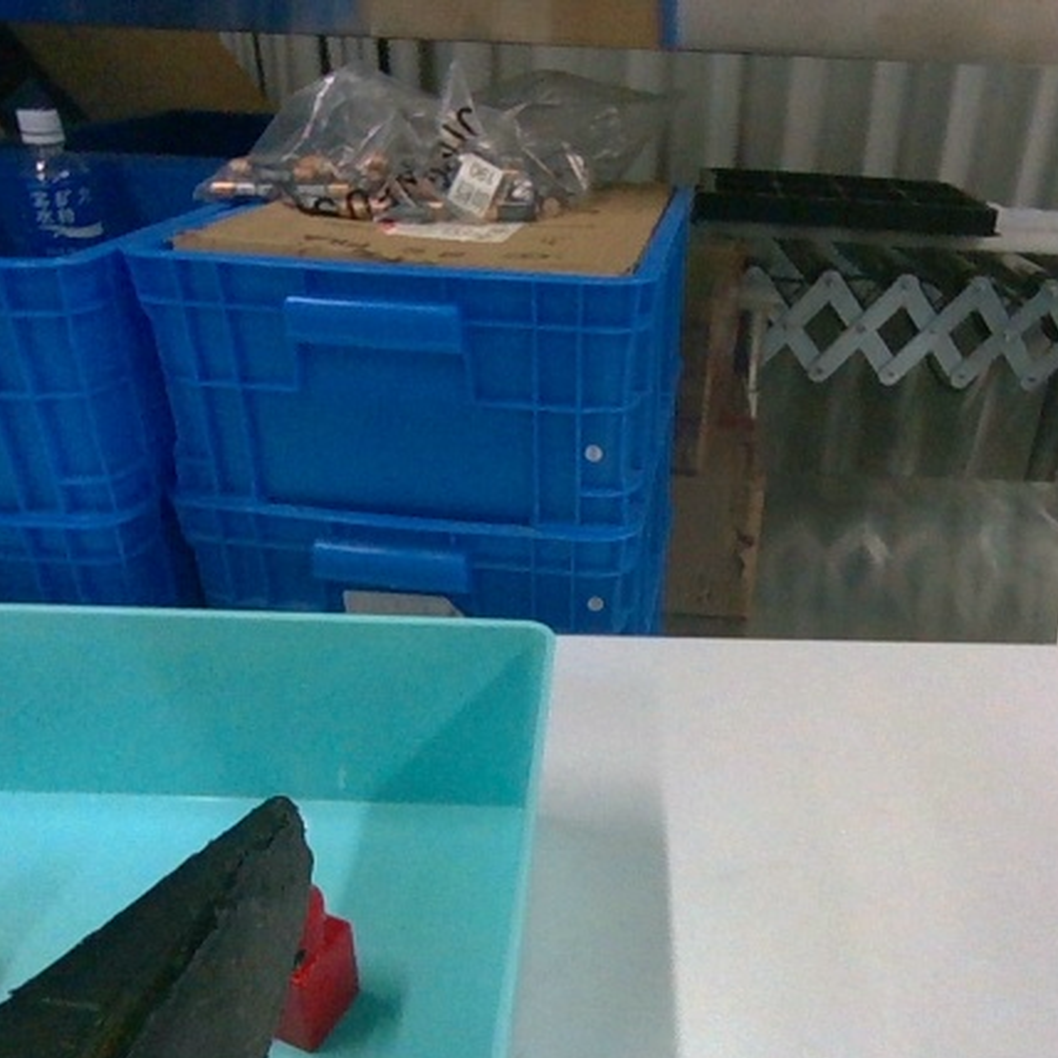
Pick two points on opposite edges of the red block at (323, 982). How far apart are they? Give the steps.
Actual span ~ 4.7 cm
Edges: (307, 1050), (339, 918)
Span in the image = sqrt((339 - 307)**2 + (1050 - 918)**2) = 136 px
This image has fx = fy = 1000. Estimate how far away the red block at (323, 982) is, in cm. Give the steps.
Depth = focal length * actual span / span in the image = 1000 * 4.7 / 136 = 34.6 cm
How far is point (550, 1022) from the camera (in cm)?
37.7
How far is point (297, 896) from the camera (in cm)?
9.7
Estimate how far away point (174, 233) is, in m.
0.63
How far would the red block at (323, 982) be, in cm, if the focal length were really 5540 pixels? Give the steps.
Depth = focal length * actual span / span in the image = 5540 * 4.7 / 136 = 191.5 cm
